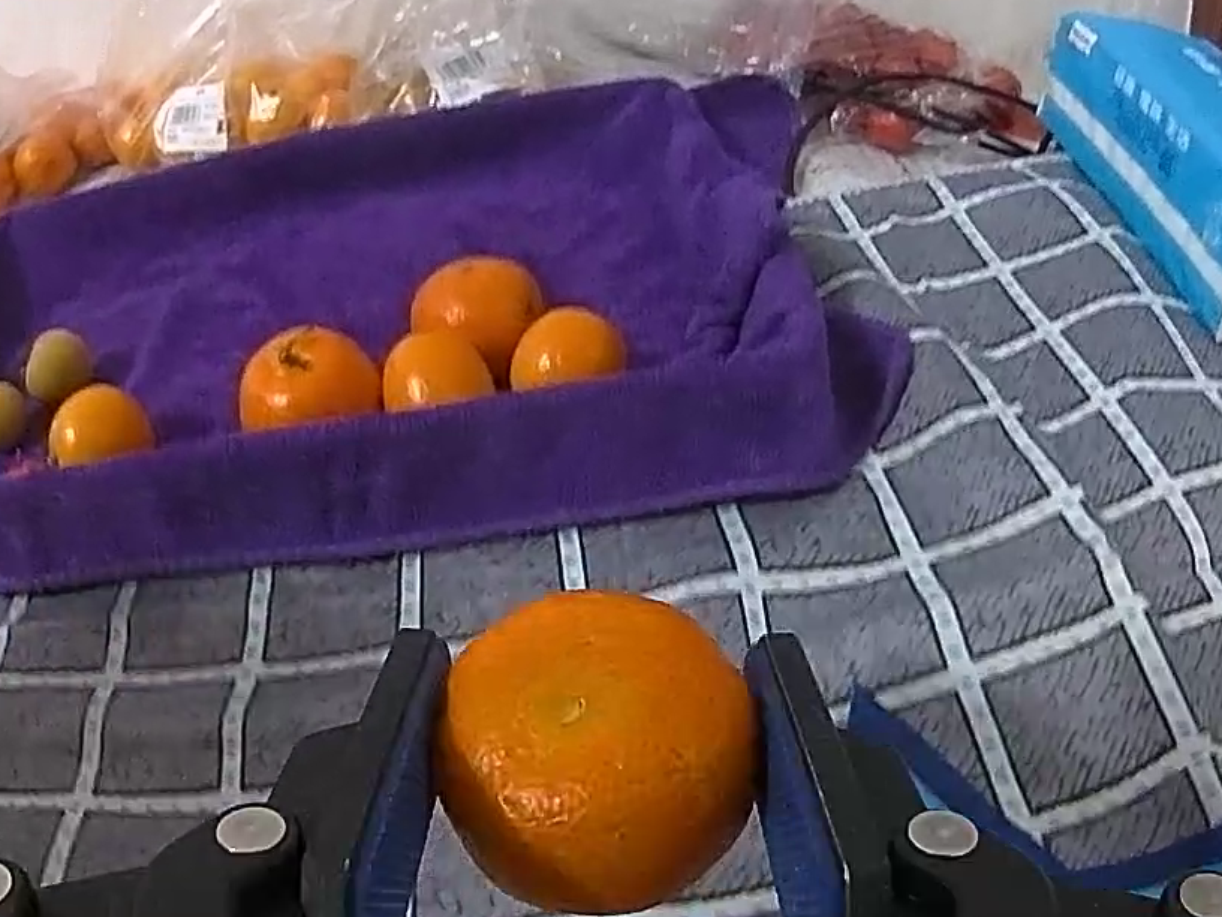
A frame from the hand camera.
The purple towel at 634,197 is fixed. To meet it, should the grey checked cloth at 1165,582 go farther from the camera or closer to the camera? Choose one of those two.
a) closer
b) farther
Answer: b
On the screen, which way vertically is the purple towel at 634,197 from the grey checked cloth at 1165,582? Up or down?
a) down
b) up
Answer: b
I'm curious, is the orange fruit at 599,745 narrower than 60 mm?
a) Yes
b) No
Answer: a
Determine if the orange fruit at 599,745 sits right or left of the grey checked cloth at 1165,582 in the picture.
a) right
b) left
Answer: b
